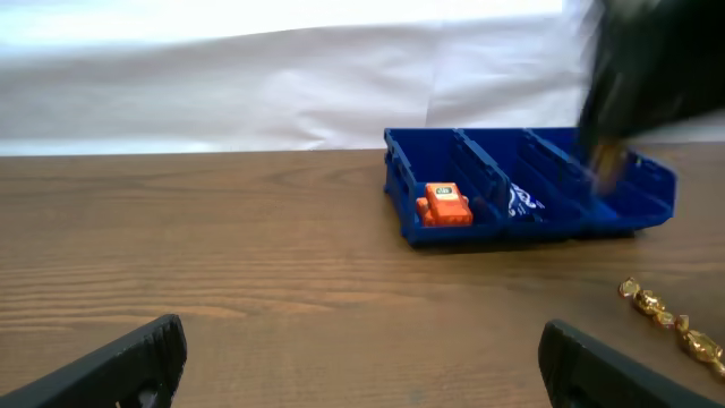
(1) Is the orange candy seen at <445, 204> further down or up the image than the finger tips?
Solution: Up
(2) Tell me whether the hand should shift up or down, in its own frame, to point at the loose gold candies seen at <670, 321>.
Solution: down
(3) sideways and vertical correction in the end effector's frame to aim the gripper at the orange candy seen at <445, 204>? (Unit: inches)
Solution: 3.1 right, 4.0 down
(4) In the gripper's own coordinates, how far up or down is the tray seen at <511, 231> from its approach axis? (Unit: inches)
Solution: 4.8 down
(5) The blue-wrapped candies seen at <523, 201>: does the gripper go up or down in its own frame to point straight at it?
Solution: down
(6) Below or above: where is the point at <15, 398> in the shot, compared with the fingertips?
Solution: Below
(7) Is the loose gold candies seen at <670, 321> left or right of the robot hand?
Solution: right
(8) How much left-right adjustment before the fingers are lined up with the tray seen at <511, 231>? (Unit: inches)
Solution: 5.8 right
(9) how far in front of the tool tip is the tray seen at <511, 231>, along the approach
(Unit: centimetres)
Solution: 27.1
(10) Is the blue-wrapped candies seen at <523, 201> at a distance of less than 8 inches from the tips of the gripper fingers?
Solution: Nope
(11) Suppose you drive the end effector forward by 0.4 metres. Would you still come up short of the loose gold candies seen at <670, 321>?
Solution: Nope
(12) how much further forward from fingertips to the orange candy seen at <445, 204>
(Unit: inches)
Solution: 11.2
